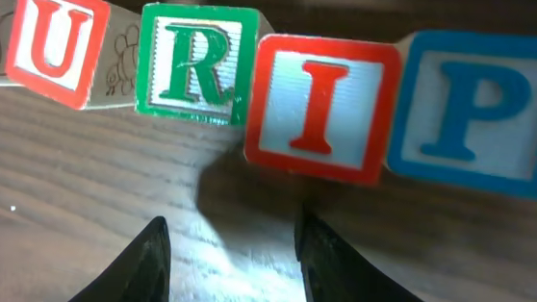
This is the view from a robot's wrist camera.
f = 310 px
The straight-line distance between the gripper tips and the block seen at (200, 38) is 60 mm.
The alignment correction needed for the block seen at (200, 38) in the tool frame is 6 mm to the left and 59 mm up.
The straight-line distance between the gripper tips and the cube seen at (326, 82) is 57 mm.
